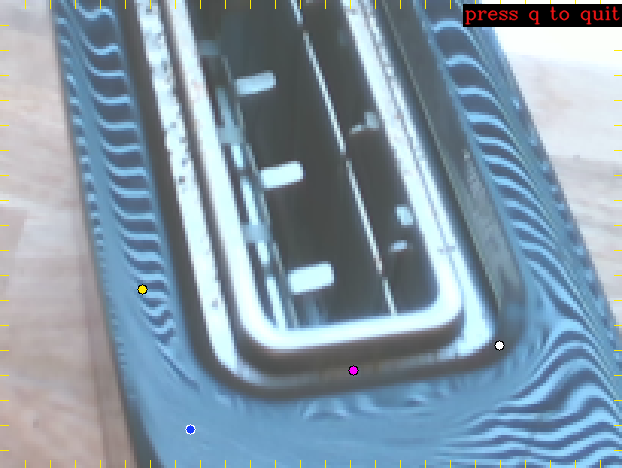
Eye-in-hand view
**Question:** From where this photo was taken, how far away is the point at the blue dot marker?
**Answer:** It's roughly 20.4 cm from the lens.

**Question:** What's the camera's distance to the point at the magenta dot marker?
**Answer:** Looks like 21.4 cm.

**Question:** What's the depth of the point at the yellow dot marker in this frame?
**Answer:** Close to 21.8 cm.

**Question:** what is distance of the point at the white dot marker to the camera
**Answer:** About 21.7 cm from the camera.

